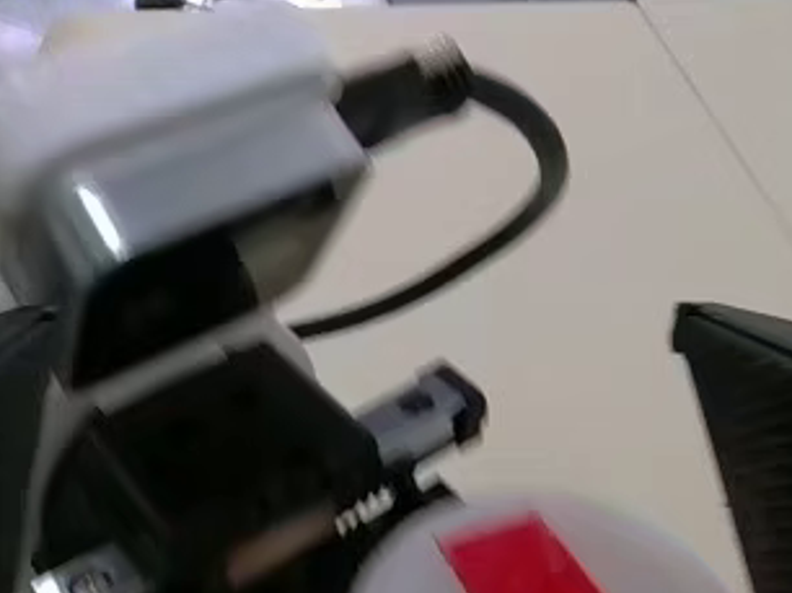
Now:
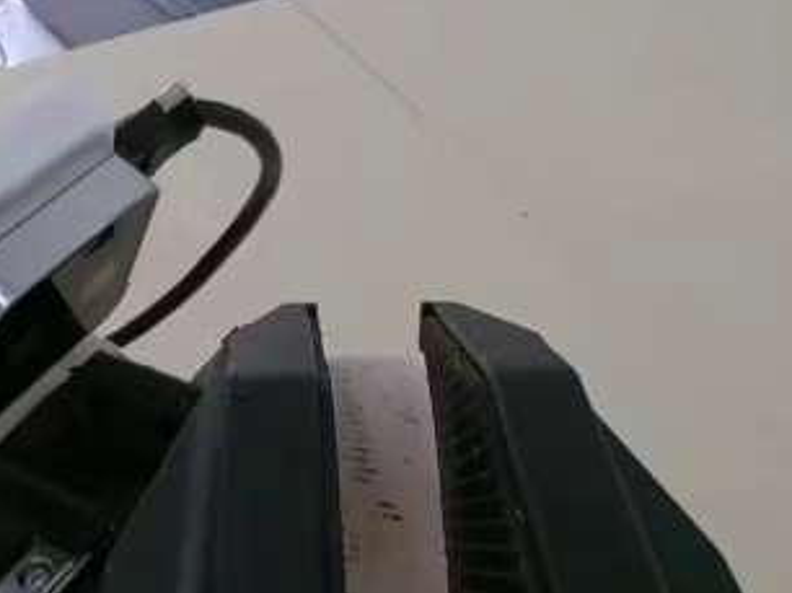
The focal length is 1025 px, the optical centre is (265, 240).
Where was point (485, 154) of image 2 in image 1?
out of view
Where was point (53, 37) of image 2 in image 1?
out of view
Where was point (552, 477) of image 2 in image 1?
on the gripper
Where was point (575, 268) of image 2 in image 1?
out of view
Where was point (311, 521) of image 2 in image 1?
on the gripper
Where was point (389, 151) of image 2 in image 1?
[698, 204]
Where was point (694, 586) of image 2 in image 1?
on the gripper
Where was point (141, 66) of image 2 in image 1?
[453, 39]
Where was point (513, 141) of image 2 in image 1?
out of view
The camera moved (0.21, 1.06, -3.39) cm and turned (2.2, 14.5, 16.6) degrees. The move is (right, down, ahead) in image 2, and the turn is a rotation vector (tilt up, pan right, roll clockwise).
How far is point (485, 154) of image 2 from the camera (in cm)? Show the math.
In image 1: out of view, so can't triangulate
Estimated depth: about 52.3 cm
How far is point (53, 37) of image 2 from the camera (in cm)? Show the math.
In image 1: out of view, so can't triangulate
Estimated depth: about 106.7 cm
